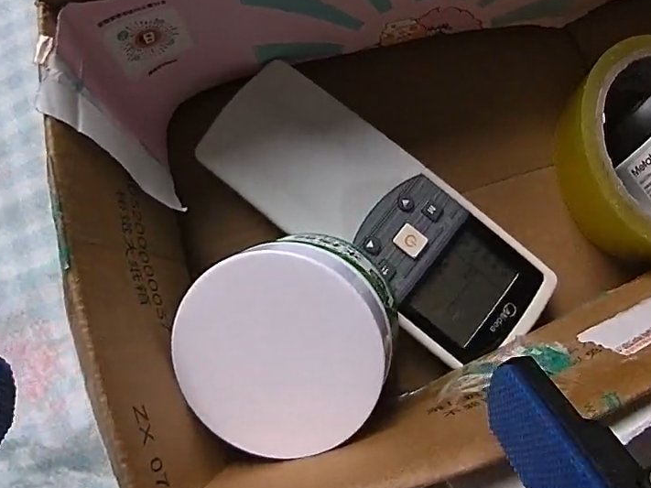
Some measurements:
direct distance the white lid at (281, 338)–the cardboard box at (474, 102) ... 14.8 cm
